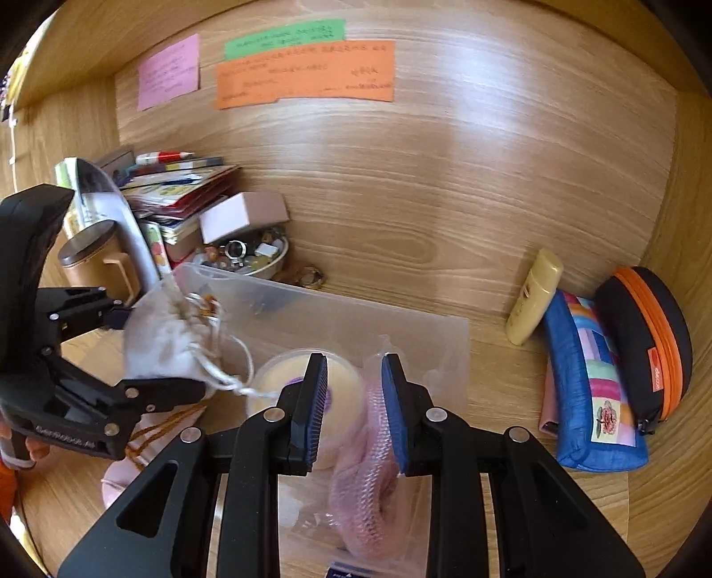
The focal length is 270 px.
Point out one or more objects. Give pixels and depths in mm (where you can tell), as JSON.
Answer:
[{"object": "tub", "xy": [347, 391], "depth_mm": 146}, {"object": "black-orange case", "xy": [645, 338]}, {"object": "pouch", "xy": [165, 334], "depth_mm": 131}, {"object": "yellow bottle", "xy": [534, 303], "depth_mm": 223}, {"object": "tan mug", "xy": [94, 262]}, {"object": "blue pencil case", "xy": [592, 383]}]

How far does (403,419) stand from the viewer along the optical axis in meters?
0.08

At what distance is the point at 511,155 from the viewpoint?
19.9cm

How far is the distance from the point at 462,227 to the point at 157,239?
32.6 centimetres

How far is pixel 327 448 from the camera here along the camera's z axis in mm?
121

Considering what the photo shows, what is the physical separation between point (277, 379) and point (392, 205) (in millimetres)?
203

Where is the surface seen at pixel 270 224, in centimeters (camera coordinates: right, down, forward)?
(-8.8, -7.7, 28.3)

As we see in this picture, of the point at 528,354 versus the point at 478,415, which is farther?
the point at 528,354

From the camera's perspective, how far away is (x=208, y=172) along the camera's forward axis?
0.819 feet

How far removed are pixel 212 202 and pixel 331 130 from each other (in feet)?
0.52

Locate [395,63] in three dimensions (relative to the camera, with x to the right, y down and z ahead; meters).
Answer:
(0.040, -0.210, 0.180)

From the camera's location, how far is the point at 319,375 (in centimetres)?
10.3

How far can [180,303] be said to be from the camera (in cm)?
14.4

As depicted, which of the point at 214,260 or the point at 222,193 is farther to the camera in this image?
the point at 222,193

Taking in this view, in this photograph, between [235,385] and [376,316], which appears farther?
[376,316]

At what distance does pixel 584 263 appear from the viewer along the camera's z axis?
0.22 m

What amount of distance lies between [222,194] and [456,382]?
318 mm

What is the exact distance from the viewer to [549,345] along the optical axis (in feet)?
0.69
